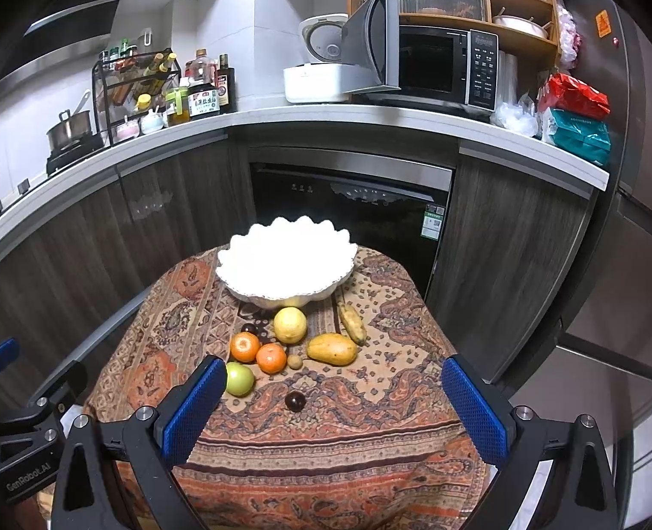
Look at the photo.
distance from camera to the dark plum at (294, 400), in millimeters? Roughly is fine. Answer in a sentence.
From the viewpoint of this photo, the dark plum at (294, 400) is 316 mm away.

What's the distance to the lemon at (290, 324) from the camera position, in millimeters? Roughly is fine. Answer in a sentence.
The lemon at (290, 324) sits 398 mm from the camera.

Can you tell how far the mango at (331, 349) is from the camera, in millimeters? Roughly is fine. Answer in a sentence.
The mango at (331, 349) sits 372 mm from the camera.

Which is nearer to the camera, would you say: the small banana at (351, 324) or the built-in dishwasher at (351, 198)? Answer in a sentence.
Of the two, the small banana at (351, 324) and the built-in dishwasher at (351, 198), the one nearest the camera is the small banana.

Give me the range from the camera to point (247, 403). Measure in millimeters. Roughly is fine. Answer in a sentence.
Relative to the camera, point (247, 403) sits at a depth of 327 mm.

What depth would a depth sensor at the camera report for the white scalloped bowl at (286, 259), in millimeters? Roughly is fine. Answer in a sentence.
In this image, the depth of the white scalloped bowl at (286, 259) is roughly 606 mm.

